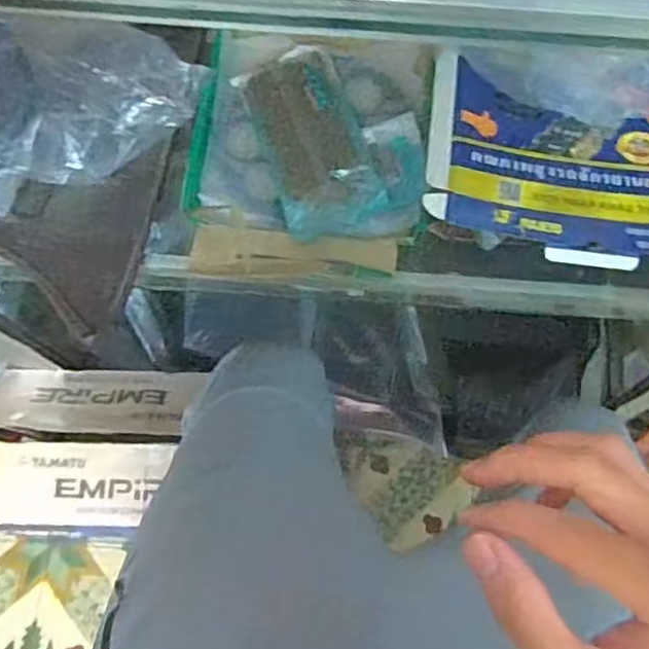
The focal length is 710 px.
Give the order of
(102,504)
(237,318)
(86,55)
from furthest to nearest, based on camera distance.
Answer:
(237,318) > (102,504) > (86,55)

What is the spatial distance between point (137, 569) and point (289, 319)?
0.438 meters

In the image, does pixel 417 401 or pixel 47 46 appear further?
pixel 417 401

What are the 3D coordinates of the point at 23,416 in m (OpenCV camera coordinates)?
(-0.350, 0.107, 0.897)

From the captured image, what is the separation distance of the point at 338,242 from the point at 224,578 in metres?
0.304

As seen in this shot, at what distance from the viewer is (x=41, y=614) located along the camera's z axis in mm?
1012

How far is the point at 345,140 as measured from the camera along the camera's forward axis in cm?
69.5

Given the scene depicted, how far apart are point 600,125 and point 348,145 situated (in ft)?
0.797

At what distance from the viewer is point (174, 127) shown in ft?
2.392

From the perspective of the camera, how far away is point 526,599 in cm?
26.1

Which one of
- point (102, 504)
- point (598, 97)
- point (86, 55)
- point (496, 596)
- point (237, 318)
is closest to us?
point (496, 596)

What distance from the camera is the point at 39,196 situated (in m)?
0.714

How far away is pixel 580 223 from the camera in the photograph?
2.029 ft

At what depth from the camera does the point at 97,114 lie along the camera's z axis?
695 mm

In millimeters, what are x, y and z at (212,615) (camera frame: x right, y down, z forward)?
(-76, 205, 525)

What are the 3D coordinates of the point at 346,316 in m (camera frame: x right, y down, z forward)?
(0.032, -0.012, 0.947)

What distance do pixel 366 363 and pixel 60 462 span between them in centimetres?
38.4

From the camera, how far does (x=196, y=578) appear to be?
0.552 metres

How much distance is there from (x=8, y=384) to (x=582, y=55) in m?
0.757

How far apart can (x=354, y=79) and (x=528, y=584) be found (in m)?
0.581

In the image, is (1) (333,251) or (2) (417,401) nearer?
(1) (333,251)

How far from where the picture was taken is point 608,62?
2.003ft

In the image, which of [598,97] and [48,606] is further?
[48,606]
